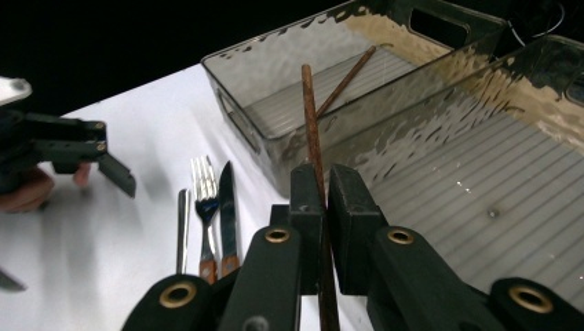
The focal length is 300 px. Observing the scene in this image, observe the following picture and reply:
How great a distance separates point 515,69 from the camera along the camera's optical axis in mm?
264

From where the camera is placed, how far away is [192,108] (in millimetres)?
380

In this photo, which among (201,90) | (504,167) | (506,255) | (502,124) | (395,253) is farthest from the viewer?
(201,90)

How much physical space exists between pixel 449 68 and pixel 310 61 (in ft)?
0.539

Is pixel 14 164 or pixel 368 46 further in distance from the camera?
pixel 368 46

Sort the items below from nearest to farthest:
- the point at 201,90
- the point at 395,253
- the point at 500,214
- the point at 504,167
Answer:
1. the point at 395,253
2. the point at 500,214
3. the point at 504,167
4. the point at 201,90

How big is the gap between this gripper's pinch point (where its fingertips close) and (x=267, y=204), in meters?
0.161

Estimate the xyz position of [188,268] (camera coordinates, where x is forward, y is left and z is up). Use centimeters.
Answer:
(23.9, 8.3, -8.2)

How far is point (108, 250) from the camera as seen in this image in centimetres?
26.0

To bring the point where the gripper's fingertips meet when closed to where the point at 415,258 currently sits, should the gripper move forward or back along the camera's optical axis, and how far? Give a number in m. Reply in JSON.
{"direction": "back", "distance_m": 0.052}

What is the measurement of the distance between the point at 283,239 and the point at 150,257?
22.6cm

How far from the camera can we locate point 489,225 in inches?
8.99

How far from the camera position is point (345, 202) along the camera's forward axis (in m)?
0.078

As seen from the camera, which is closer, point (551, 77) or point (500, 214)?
point (500, 214)

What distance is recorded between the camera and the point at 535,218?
0.747 feet

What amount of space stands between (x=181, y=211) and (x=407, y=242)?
0.246m

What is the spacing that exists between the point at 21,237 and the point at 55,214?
0.105 feet

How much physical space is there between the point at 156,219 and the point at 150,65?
1.130 ft

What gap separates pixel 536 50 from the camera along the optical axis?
26.0 cm

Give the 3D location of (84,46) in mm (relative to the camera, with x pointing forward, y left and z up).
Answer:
(457, 319, 184)

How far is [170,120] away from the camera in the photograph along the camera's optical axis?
1.212 feet

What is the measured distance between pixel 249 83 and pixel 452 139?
0.738 ft

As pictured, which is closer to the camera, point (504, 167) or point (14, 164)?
point (14, 164)

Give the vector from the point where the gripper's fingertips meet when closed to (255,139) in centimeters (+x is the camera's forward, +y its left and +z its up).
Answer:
(13.2, 3.8, 2.7)

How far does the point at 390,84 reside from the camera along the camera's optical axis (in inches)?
9.44

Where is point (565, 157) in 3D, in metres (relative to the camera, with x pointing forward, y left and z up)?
(0.260, -0.239, 0.007)

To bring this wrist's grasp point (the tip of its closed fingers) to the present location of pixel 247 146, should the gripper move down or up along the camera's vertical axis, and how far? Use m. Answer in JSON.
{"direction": "up", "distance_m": 0.025}
